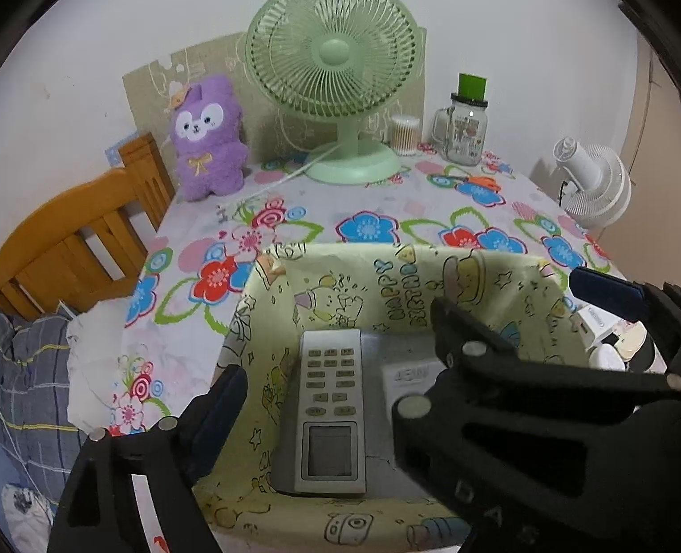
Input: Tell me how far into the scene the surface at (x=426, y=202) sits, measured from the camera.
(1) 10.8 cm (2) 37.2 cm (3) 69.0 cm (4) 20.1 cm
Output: 2
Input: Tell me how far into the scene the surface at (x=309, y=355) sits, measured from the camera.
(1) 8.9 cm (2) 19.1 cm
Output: 2
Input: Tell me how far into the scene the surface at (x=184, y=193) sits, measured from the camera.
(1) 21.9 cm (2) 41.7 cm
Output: 2
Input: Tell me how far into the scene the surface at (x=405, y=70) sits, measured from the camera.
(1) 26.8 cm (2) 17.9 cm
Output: 1
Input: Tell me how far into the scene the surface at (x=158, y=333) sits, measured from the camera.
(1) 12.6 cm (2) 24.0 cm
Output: 2
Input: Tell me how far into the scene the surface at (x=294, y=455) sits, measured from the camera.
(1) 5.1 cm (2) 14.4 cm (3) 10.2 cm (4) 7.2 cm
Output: 2
